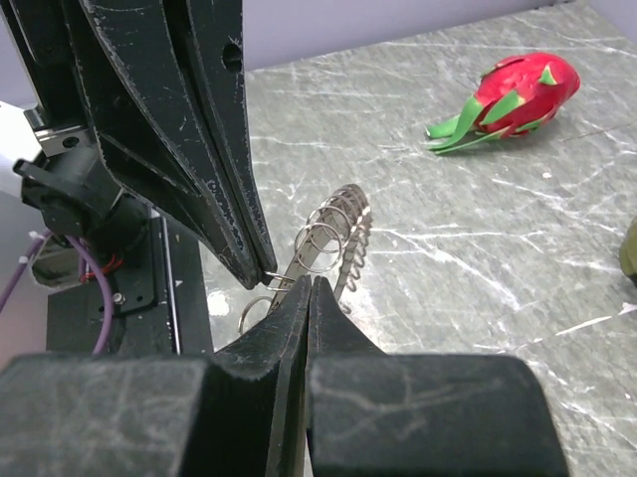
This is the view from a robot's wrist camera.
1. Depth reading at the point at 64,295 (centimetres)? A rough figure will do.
approx. 42 cm
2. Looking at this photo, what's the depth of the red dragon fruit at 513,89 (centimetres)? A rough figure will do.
approx. 45 cm
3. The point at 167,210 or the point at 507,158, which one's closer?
the point at 167,210
